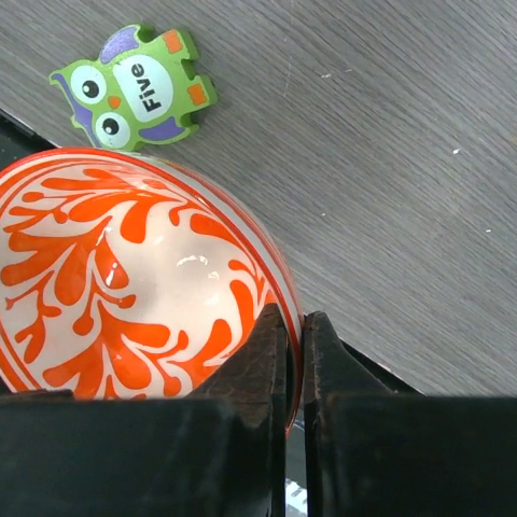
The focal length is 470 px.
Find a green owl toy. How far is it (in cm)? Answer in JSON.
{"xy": [137, 92], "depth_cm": 22.2}
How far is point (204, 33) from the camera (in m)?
0.228
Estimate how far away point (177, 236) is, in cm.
17.1
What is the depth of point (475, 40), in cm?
22.4
